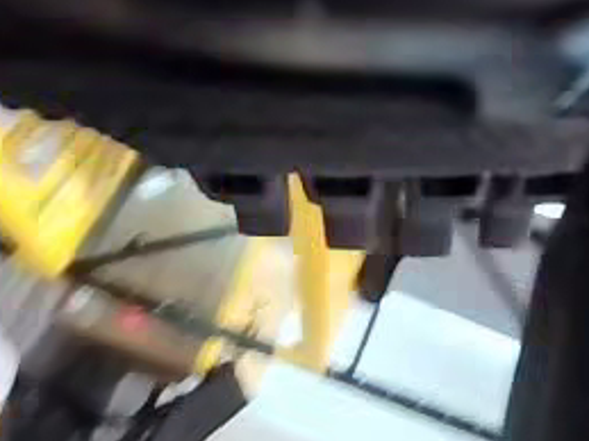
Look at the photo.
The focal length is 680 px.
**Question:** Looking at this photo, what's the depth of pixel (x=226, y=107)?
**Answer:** 6.5 cm

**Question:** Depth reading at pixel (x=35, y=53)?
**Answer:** 6.1 cm

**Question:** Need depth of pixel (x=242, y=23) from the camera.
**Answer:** 5.6 cm

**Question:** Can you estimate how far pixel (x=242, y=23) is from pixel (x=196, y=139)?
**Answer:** 2.1 cm

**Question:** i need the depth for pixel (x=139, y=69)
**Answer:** 6.1 cm

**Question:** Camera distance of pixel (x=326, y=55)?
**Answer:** 5.7 cm

